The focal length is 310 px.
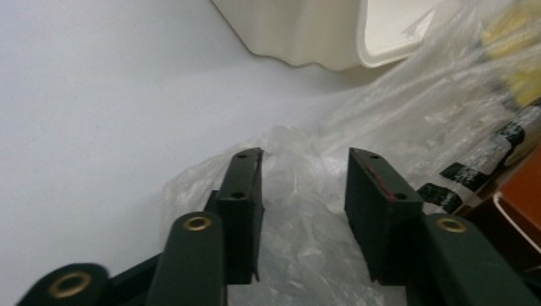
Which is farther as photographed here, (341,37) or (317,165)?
(341,37)

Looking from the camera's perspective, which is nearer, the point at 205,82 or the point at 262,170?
the point at 262,170

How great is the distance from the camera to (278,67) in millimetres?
159

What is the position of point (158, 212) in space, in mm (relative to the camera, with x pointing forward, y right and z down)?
(109, -39, 21)

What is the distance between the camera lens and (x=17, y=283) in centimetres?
9.2

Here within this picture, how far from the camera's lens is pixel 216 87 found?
0.146 metres

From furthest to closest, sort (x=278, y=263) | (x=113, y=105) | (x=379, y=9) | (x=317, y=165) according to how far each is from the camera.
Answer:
(x=379, y=9), (x=113, y=105), (x=317, y=165), (x=278, y=263)

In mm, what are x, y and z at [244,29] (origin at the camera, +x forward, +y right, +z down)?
(155, -13, -62)

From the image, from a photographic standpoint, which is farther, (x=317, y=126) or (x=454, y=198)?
(x=317, y=126)

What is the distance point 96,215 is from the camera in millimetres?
106

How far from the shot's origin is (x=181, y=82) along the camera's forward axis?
145 millimetres

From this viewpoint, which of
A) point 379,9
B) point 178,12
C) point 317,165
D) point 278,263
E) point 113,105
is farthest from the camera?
point 379,9

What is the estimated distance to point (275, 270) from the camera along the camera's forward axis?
0.085 m

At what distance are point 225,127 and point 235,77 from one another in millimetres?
31

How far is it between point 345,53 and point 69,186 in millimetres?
123

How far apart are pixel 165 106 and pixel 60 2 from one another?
93 mm

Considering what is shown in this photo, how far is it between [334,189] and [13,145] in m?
0.118

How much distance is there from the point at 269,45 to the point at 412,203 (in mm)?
109

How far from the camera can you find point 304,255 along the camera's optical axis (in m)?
0.087

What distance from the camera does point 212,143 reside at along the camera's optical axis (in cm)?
12.8

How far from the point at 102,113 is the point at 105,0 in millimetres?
82

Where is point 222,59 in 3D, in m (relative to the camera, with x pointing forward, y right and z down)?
(0.157, -0.024, -0.047)

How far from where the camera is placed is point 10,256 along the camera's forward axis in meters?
0.095
